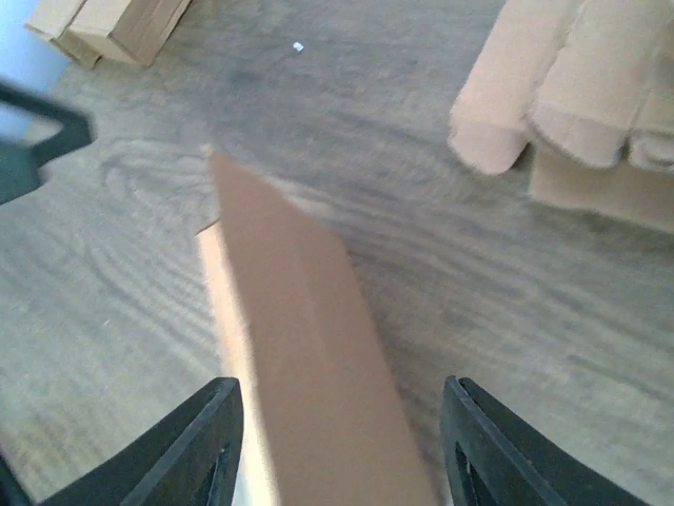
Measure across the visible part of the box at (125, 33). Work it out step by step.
Real size ≈ 11.4 cm
Edges: (74, 33), (170, 33)
Apparent size = 170 - 74 = 96 px
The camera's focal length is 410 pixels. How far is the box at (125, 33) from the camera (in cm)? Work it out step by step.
Depth = focal length · real size / apparent size = 410 · 11.4 / 96 = 48.7 cm
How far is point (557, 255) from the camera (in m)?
0.24
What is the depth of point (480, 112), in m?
0.28
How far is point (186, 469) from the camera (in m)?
0.07
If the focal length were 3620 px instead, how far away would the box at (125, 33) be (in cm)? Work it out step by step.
Depth = focal length · real size / apparent size = 3620 · 11.4 / 96 = 429.9 cm
